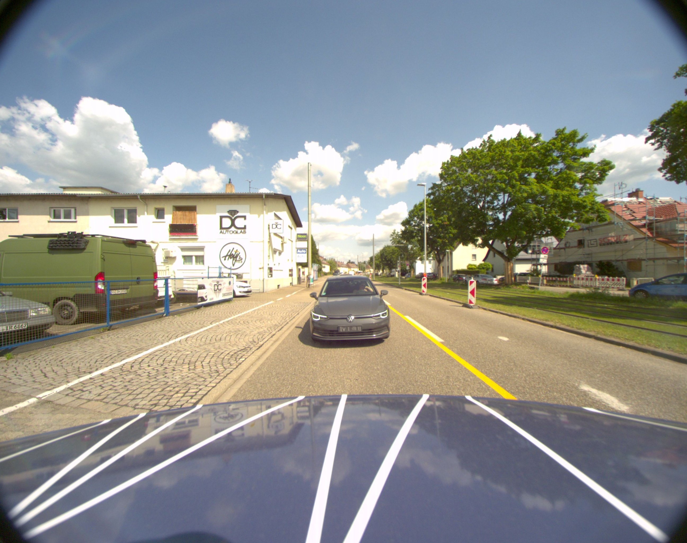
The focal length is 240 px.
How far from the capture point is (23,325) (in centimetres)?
458

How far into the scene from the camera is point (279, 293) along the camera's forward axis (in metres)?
18.1

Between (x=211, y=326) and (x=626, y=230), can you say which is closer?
(x=211, y=326)

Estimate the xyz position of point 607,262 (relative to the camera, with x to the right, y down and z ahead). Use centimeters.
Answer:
(2820, -128, 2590)

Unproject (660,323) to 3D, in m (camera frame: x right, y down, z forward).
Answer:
(10.14, 1.58, 7.75)

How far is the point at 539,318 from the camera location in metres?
8.33

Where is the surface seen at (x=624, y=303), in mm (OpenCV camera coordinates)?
(13685, 1449, 11800)

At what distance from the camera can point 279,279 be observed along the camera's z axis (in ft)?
68.9

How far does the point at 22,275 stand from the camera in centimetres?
664

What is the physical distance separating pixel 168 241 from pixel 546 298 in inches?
1019

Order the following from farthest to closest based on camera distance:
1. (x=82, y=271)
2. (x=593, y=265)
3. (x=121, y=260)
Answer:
(x=593, y=265)
(x=121, y=260)
(x=82, y=271)

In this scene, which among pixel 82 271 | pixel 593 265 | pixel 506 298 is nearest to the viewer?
pixel 82 271

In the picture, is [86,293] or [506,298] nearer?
[86,293]

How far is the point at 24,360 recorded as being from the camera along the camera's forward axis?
4.50 m

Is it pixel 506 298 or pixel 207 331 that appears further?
pixel 506 298

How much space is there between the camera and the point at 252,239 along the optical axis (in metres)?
17.9

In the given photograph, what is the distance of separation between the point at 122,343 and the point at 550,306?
53.6 feet

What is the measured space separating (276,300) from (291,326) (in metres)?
6.88

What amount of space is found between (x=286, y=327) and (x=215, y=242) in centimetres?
1361

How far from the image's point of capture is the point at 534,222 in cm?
2156

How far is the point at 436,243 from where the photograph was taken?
125 feet

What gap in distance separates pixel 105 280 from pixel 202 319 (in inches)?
109

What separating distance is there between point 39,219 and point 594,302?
3689 cm
